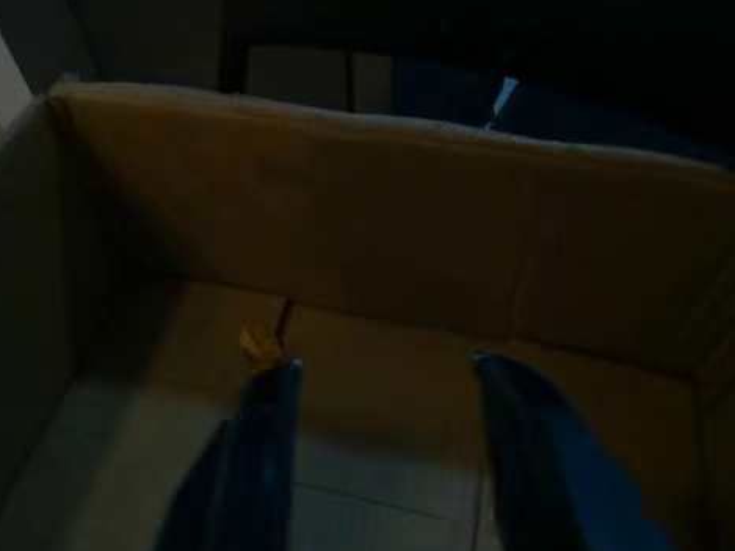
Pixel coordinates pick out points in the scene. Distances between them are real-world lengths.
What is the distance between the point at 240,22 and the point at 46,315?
21.8 cm

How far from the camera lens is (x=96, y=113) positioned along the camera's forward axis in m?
0.34

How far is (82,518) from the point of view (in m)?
0.35

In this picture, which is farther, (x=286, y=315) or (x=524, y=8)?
(x=286, y=315)

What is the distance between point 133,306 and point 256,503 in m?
0.39

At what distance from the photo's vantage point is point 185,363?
40.7cm

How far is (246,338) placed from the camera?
1.319 ft

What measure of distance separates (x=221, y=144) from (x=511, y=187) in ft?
0.51

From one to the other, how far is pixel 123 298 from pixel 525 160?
286 millimetres

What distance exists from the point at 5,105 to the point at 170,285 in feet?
2.05

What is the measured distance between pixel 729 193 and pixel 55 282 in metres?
0.37

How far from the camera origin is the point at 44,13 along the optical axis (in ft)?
2.66

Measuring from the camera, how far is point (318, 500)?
361 mm

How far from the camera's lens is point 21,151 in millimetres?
333

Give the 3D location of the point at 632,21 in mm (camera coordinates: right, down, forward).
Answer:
(136, -131, 334)

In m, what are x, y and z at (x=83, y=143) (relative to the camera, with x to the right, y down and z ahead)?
(-0.166, -0.077, 0.363)

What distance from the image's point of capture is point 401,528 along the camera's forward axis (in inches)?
13.83

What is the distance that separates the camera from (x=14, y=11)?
2.543 feet

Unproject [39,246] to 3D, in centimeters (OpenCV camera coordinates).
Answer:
(-18.9, -1.7, 35.7)
